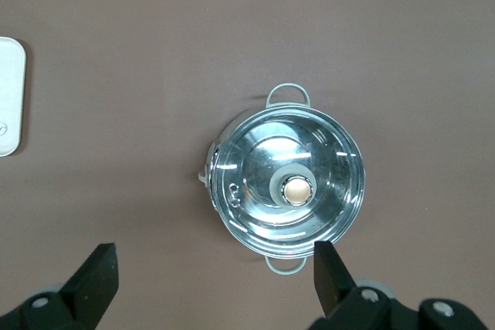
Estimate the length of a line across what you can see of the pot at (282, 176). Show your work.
Real span ≈ 24.0 cm
Edges: (232, 233), (340, 125)
Span in the image = √((340 − 232)² + (233 − 125)²) = 153 px
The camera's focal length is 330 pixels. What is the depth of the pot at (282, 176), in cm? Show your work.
Depth = focal length × real span ÷ span in the image = 330 × 24.0 ÷ 153 = 51.8 cm
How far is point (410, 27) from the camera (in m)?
0.651
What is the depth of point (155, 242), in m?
0.639
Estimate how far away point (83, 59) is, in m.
0.619
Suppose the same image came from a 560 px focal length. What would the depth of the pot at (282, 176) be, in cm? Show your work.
Depth = focal length × real span ÷ span in the image = 560 × 24.0 ÷ 153 = 87.8 cm
